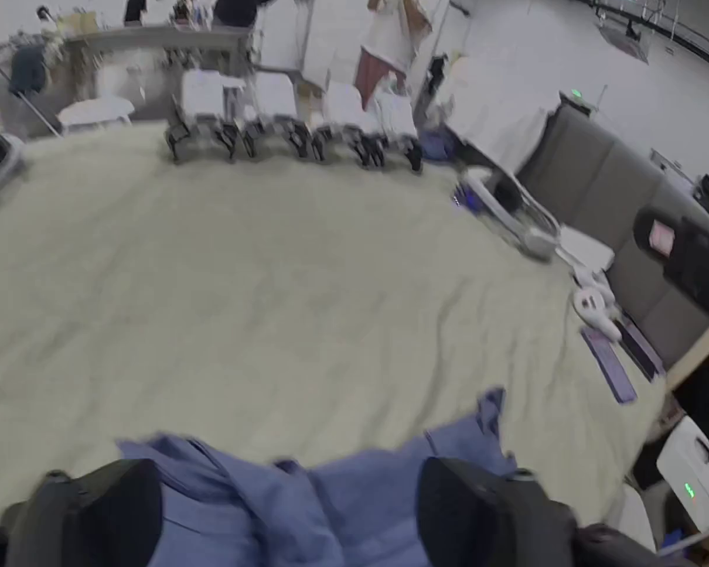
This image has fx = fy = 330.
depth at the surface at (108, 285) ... 12 inches
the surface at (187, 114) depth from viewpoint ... 23 inches
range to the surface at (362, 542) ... 8 inches
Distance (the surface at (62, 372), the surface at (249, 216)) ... 14 inches
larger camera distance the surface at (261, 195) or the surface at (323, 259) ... The surface at (261, 195)
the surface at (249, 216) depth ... 20 inches
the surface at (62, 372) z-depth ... 9 inches
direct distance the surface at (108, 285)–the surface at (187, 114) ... 18 inches
